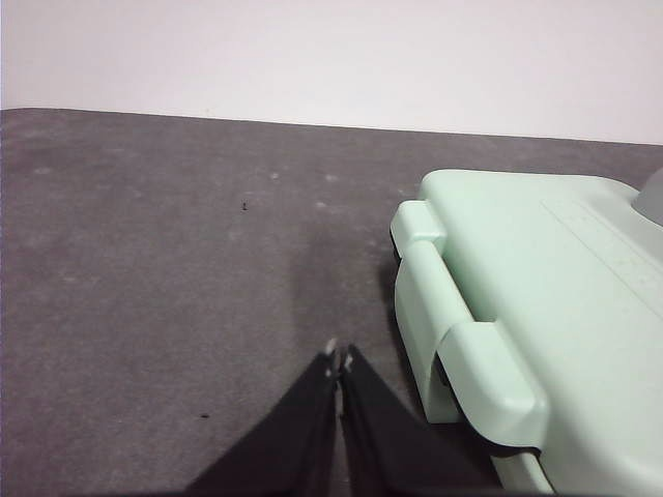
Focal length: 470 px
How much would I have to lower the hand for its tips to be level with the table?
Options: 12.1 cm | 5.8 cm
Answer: 12.1 cm
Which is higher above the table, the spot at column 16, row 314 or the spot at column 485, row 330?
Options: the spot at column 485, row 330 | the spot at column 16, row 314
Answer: the spot at column 485, row 330
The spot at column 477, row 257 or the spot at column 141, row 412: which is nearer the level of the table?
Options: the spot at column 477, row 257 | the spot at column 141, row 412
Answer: the spot at column 141, row 412
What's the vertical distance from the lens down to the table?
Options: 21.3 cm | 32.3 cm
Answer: 21.3 cm
